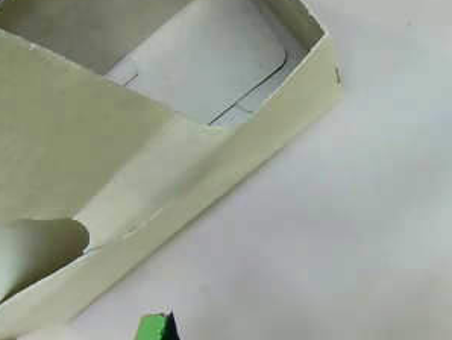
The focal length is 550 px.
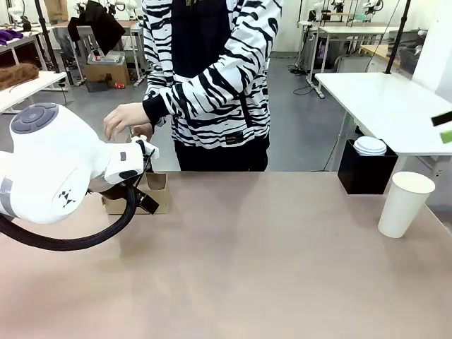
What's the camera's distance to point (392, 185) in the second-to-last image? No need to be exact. approx. 23 centimeters
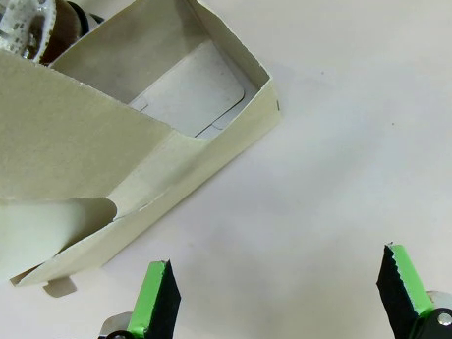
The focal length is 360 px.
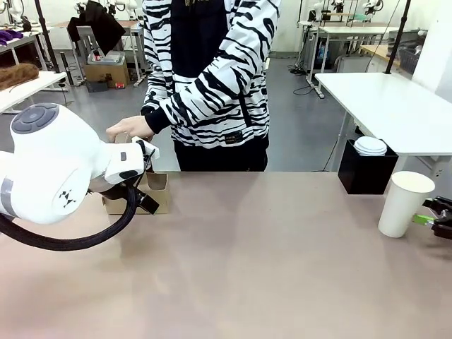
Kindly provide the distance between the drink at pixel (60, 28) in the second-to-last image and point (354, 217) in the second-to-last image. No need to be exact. approx. 23 centimeters
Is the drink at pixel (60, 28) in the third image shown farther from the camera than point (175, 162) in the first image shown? yes
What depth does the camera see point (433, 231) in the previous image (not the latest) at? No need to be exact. approx. 21 centimeters
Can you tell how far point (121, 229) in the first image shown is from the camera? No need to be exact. approx. 20 centimeters
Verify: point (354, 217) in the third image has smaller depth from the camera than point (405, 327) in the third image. no
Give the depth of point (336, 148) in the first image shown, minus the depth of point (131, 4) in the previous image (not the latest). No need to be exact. 6 centimeters
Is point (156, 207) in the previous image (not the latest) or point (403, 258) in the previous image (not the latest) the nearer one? point (403, 258) in the previous image (not the latest)
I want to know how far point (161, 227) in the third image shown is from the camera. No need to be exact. approx. 25 centimeters
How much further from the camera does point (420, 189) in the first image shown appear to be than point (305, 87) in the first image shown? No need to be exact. approx. 3 centimeters
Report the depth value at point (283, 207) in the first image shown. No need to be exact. approx. 24 centimeters
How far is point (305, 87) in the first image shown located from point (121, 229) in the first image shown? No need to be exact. approx. 8 centimeters
